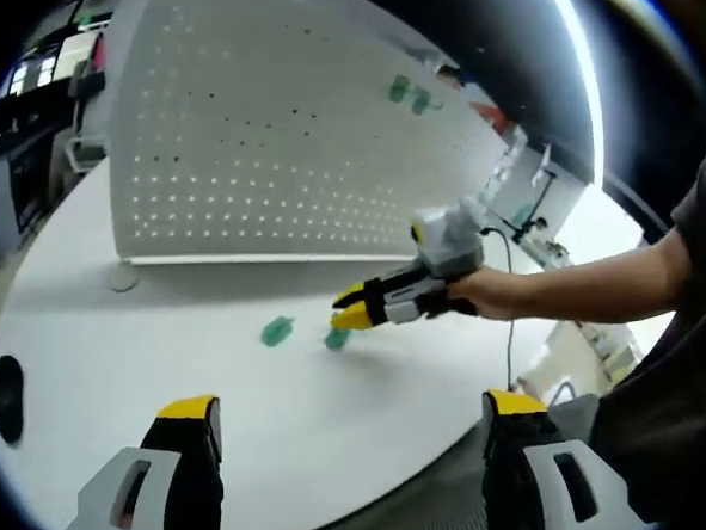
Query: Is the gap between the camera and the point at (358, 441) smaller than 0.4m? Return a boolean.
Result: true
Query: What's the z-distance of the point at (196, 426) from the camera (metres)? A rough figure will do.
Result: 0.06m or so.
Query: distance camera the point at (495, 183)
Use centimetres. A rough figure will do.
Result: Somewhere near 412cm.
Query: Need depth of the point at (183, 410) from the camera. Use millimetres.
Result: Close to 70mm.
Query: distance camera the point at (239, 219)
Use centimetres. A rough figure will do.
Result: 32cm from the camera.
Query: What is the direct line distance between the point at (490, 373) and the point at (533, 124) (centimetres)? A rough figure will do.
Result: Around 477cm, point to point.
